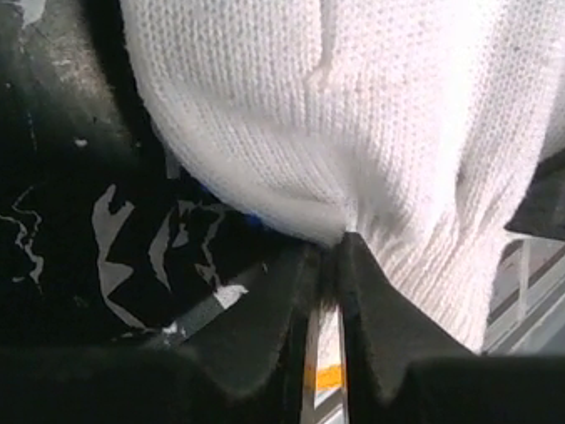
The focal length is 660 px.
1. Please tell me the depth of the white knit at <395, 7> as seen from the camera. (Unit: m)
0.110 m
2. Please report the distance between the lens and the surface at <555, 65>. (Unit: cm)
13.1 cm
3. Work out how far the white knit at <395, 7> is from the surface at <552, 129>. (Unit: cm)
5.7 cm
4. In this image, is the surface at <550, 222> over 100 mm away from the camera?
yes
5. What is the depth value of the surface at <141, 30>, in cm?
10.3 cm
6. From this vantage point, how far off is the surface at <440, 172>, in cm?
13.5 cm
